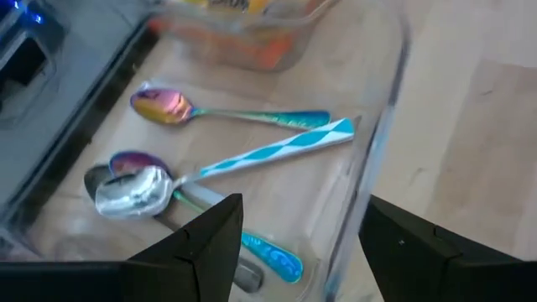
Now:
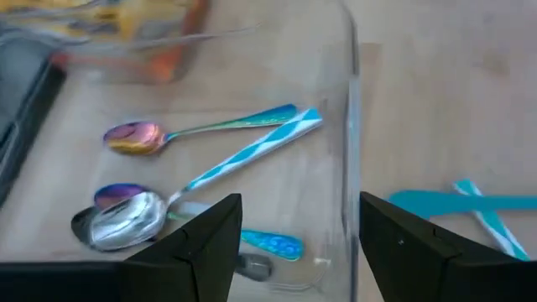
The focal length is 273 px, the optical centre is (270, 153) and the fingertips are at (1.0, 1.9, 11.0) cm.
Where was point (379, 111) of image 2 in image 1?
out of view
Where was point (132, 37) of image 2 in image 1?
[258, 14]
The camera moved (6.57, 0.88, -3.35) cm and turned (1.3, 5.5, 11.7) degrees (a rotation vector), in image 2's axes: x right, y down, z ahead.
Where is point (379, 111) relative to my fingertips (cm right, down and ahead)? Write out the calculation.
Same point in image 1: out of view, so can't triangulate
Estimated depth ~ 21.9 cm
Right of the camera = (x - centre x) * depth / focal length = (379 - 270) * 21.9 / 273 = 8.7 cm
Down from the camera = (y - centre y) * depth / focal length = (111 - 153) * 21.9 / 273 = -3.4 cm
Offset = (right, down, depth) - fingertips = (8.7, -3.4, 21.9) - (1.0, 1.9, 11.0) = (7.7, -5.3, 10.9) cm
Between the fingers? no
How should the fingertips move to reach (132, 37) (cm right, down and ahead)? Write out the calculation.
Same point in image 1: (258, 14)
Lens distortion: small
Corrected for the turn = (258, 14) rotated by (-1.3, -5.5, -11.7) degrees = (204, 28)
Parallax in x = 204 - 132 = 72 px
Pixels from centre = 204 - 270 = -66 px
Depth = (focal length * move right - pixels from centre * move ahead) / parallax = (273 * 6.57 - (-66) * (-3.35)) / 72 = (1793.61 - 221.1) / 72 = 1572.51 / 72 = 21.8 cm
Right of the camera ~ -11.2 cm
Down from the camera ~ -9.4 cm
Offset = (right, down, depth) - fingertips = (-11.2, -9.4, 21.8) - (1.0, 1.9, 11.0) = (-12.2, -11.3, 10.8) cm
Between the fingers? no
